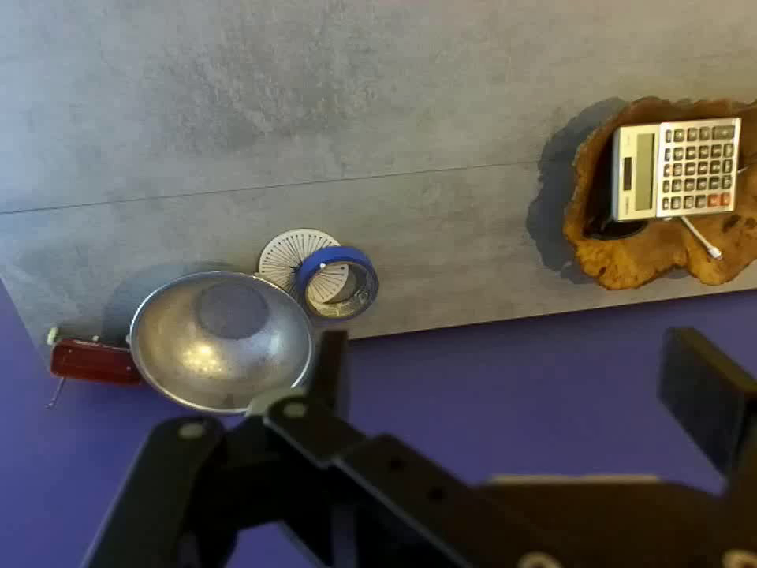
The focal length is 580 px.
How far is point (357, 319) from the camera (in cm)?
74.7
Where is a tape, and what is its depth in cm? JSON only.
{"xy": [357, 297], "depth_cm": 71.8}
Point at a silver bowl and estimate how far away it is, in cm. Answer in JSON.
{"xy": [221, 340], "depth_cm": 71.1}
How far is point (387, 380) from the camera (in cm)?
70.8
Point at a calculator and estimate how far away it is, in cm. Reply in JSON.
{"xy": [673, 156], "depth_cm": 62.5}
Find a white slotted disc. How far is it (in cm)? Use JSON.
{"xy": [298, 243], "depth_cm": 66.9}
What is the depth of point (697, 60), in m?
0.624
